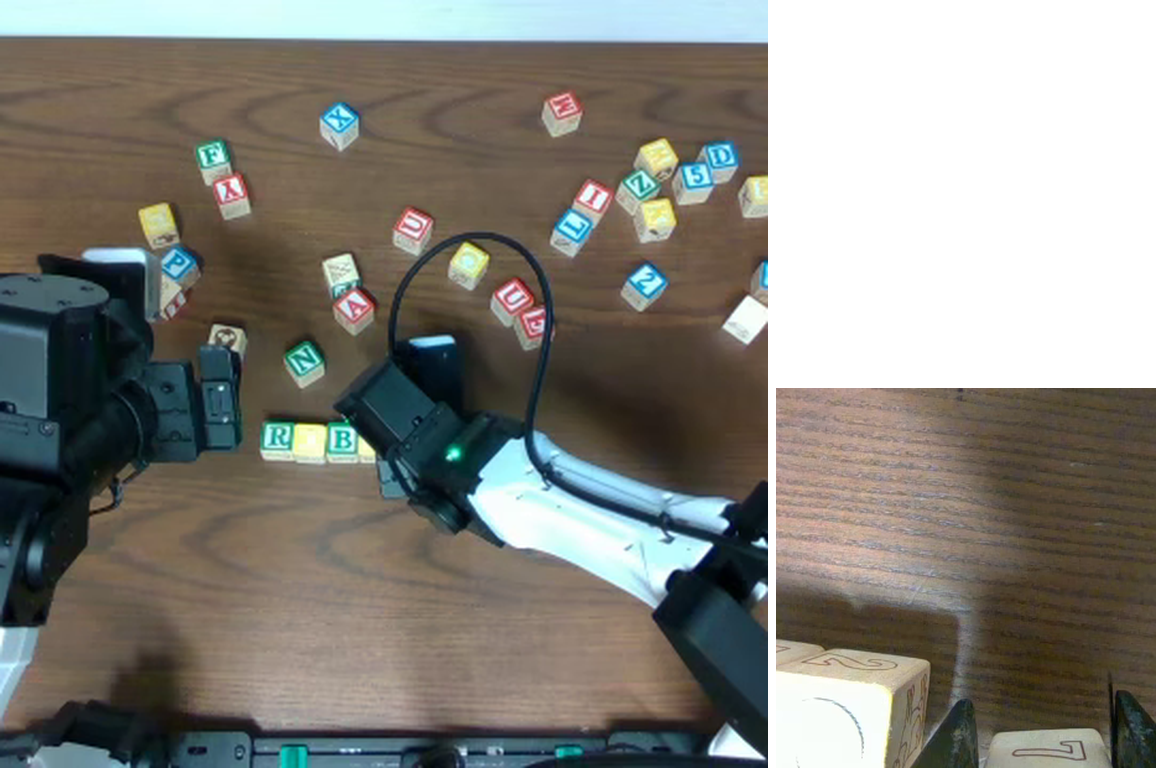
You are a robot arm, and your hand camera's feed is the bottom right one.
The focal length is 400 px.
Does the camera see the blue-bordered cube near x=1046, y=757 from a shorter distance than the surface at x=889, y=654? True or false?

true

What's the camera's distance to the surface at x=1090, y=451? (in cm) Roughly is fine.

about 11 centimeters

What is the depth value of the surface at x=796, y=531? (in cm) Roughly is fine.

about 12 centimeters

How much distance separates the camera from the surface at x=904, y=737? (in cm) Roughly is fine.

about 10 centimeters

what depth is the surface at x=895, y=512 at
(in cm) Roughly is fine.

about 12 centimeters

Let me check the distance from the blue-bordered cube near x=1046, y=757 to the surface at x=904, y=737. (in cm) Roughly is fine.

about 3 centimeters

